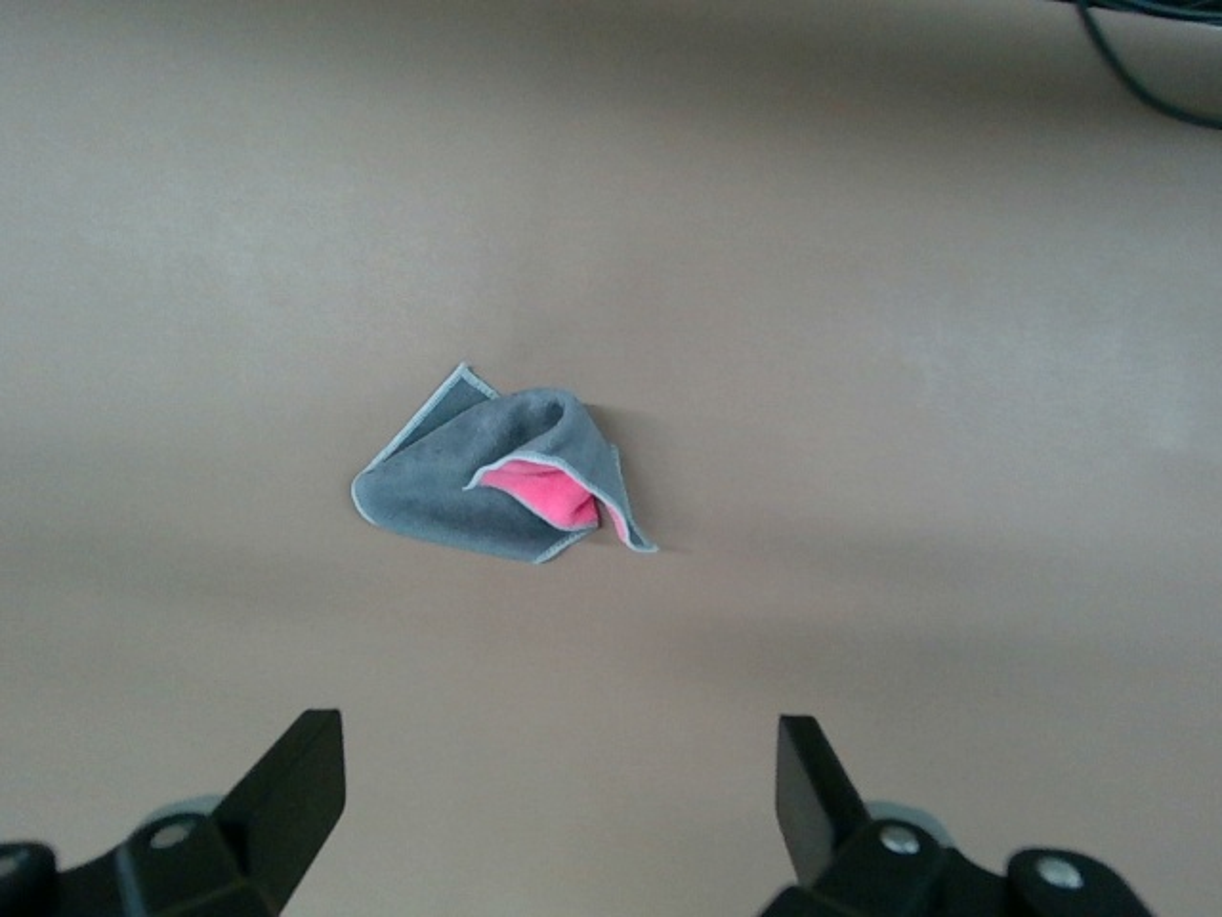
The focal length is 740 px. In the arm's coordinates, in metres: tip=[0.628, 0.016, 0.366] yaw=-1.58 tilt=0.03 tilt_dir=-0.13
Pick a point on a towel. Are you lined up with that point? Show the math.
Towel: pixel (510, 476)
Spot straight below the gripper: (593, 503)
Gap right in the image ≈ -0.054 m
Gap up in the image ≈ 0.022 m
Image right, in the arm's axes = (cos(yaw), sin(yaw)) = (cos(-1.58), sin(-1.58)) = (-0.009, -1.000)
Image up, in the arm's axes = (-sin(yaw), cos(yaw)) = (1.000, -0.009)
Move = gap right · image right + gap up · image up = -0.054 · (-0.009, -1.000) + 0.022 · (1.000, -0.009) = (0.022, 0.054) m
Goal = tip + move = (0.628, 0.016) + (0.022, 0.054) = (0.650, 0.070) m
Length of the move = √(0.022² + 0.054²) = 0.058 m
Lined up (within 0.02 m)? 0.058 ≥ 0.02, so no
